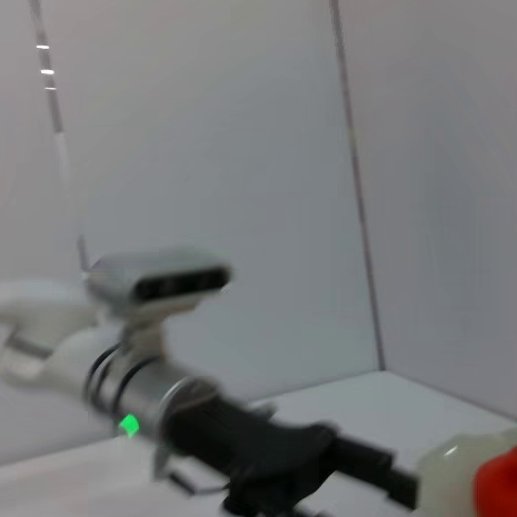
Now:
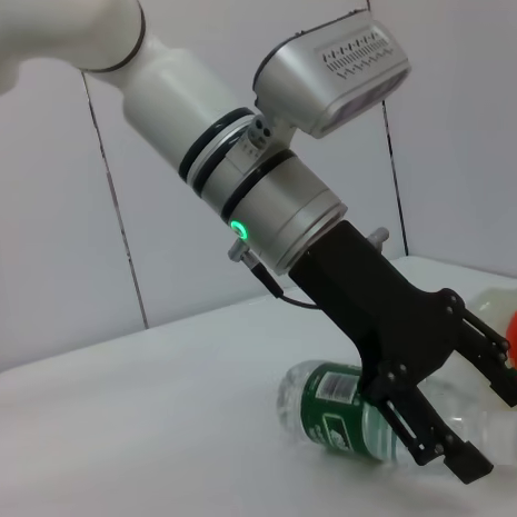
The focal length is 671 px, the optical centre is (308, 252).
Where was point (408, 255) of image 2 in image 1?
[383, 369]
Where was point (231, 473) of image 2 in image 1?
out of view
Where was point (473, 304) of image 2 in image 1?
[440, 451]
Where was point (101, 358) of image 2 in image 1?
[64, 473]
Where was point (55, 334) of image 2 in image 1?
[20, 441]
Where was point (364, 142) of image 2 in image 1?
[344, 258]
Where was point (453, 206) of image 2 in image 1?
[428, 329]
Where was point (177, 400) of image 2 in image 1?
out of view
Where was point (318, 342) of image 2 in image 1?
hidden
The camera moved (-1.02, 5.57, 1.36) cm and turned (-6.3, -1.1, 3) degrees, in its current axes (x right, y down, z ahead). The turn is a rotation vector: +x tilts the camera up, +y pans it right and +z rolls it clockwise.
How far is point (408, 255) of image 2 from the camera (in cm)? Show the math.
Match in image 1: (383, 369)
Lens distortion: small
Corrected for the turn = (383, 369) rotated by (6.3, 1.1, -3) degrees = (399, 290)
Shift in y = 290 - 255 = 35 px
Pixels from centre = 290 - 252 = 38 px
Depth = (focal length * move down - pixels from centre * move ahead) / shift = (671 * 5.57 - 38 * 1.36) / 35 = (3737.47 - 51.68) / 35 = 3685.79 / 35 = 105.3 cm
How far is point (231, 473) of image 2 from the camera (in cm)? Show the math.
Match in image 1: out of view, so can't triangulate
Depth by eye ~ 49.5 cm
